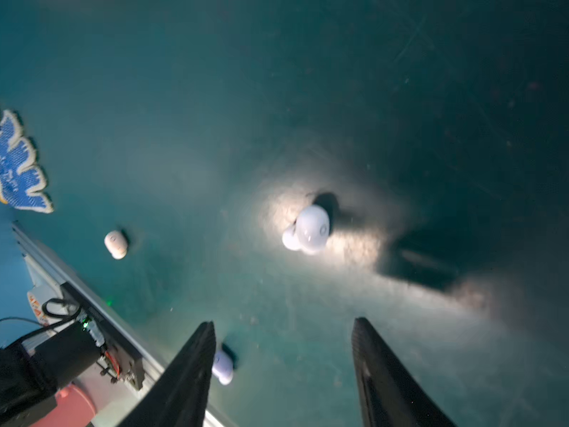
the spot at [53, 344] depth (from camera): 31.5 cm
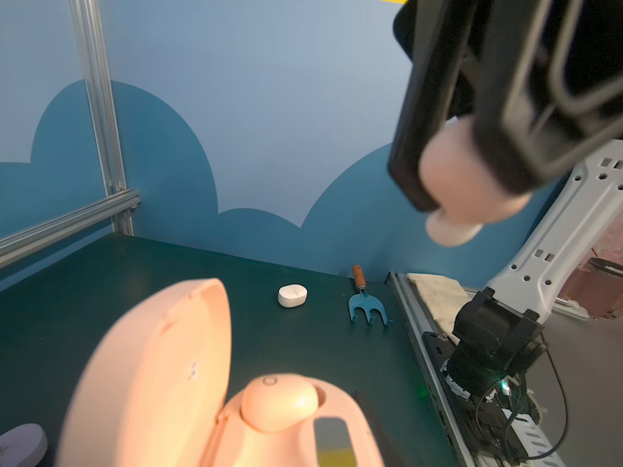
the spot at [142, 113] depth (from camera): 56.7 cm
